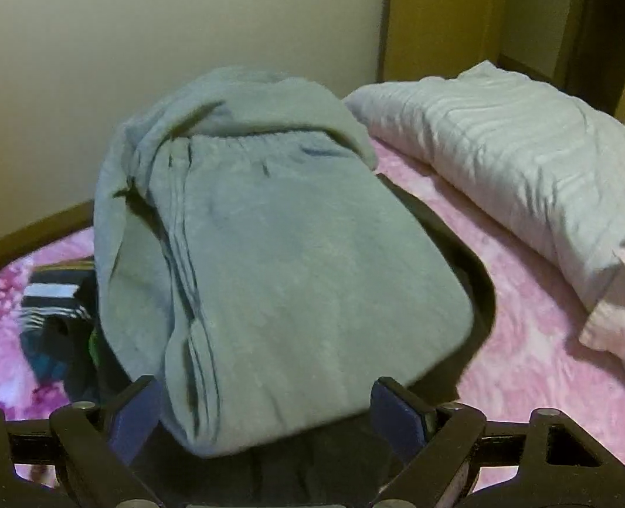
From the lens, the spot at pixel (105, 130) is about 1253 millimeters away.
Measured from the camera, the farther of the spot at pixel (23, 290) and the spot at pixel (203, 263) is the spot at pixel (23, 290).
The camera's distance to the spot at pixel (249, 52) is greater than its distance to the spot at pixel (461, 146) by 634 millimeters.
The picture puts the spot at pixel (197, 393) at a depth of 240 millimeters.
